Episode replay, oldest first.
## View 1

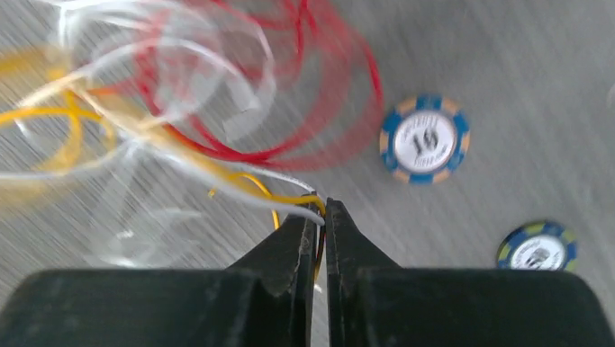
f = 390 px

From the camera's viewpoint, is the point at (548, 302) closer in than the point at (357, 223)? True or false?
True
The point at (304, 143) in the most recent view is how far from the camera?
0.175 m
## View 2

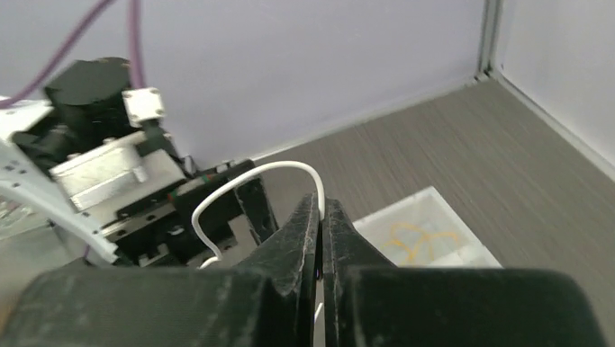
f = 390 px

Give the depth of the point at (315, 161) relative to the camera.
0.797 m
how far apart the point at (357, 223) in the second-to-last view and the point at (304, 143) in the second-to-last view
0.048 m
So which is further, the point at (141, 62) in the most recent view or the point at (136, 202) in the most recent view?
The point at (141, 62) in the most recent view
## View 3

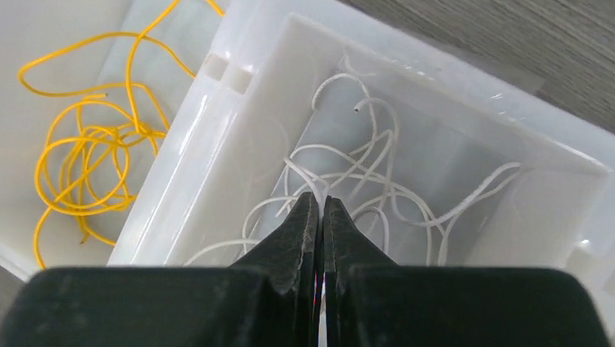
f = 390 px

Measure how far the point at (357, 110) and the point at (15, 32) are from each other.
0.160 m
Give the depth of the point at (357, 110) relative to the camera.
0.188 m
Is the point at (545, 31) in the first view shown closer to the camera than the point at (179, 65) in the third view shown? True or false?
True
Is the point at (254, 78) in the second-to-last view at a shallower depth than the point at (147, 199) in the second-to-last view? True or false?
False
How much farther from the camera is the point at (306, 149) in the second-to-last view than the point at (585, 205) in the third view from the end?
0.645 m
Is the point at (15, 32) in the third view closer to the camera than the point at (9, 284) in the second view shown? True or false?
True
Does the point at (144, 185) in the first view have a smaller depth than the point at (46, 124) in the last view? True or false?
True
